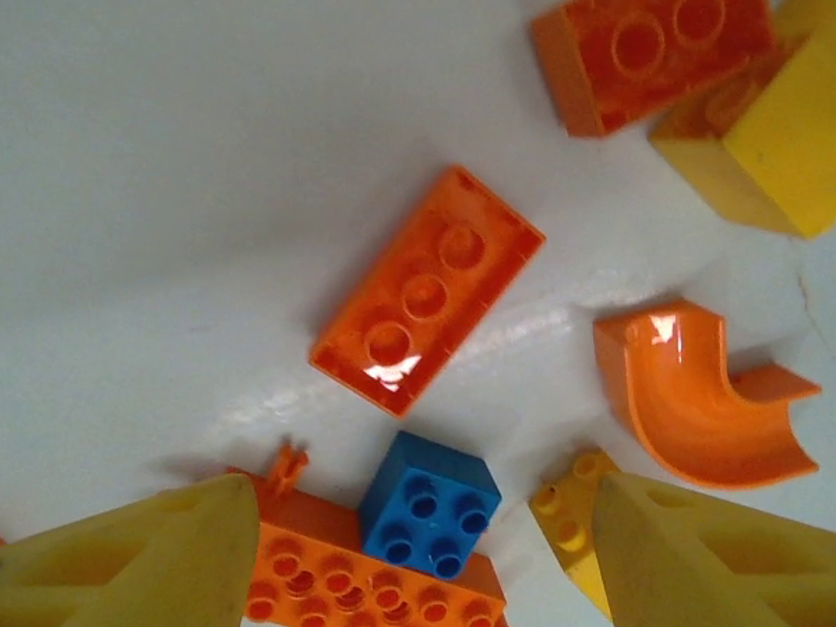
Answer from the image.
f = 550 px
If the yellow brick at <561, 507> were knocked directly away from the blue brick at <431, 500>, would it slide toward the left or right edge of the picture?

right

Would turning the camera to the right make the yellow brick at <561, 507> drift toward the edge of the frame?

no

